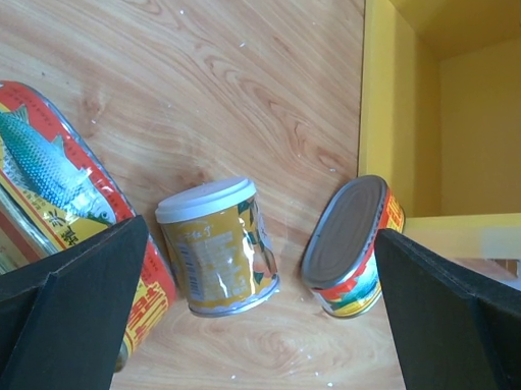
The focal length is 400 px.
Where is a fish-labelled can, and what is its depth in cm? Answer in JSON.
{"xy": [340, 264], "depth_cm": 34.7}
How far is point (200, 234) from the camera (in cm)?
23.4
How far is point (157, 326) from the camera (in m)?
0.266
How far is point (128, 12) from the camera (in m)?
0.275
